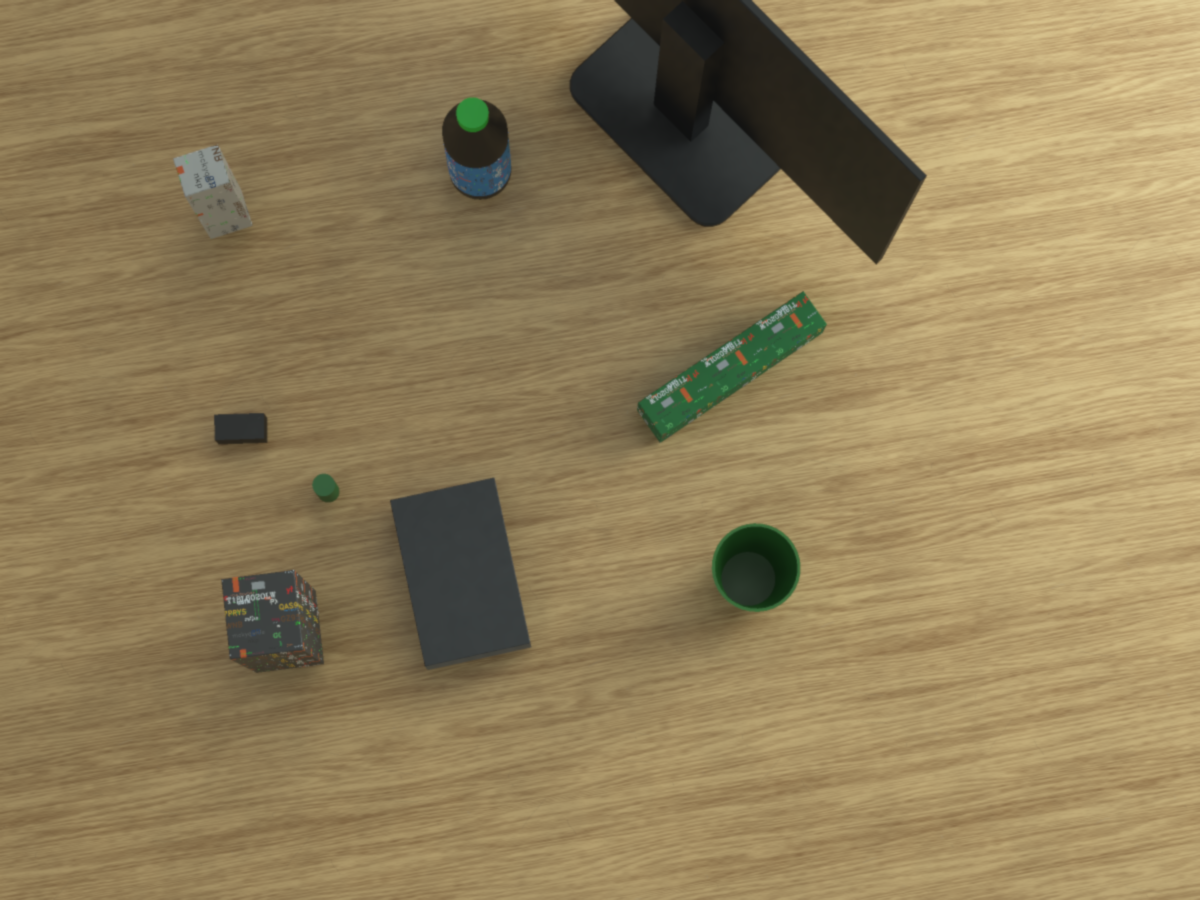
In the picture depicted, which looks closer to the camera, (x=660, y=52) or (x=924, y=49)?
(x=660, y=52)

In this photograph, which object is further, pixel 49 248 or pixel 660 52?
pixel 49 248

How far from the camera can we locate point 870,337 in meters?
2.519

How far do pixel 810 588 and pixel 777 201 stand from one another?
0.397m

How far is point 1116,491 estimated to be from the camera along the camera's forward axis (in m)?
2.498

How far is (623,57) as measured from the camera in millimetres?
2550

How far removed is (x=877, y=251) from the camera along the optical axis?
2395mm

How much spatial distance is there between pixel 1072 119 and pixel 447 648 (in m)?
0.838

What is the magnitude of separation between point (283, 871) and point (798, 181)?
0.840 metres

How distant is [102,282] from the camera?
2.519 metres

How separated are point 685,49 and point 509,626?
57.8 centimetres

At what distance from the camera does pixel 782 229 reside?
2.535m

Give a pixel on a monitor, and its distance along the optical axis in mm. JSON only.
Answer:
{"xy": [741, 118], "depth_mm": 2426}

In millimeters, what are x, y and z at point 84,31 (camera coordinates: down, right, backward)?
(-430, -529, -2559)

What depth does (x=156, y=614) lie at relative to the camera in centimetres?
246.8

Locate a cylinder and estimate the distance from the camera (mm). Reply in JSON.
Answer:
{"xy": [325, 488], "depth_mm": 2440}

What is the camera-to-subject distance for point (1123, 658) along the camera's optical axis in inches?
97.34

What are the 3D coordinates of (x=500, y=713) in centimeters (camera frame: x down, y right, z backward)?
(26.0, -9.8, -245.7)
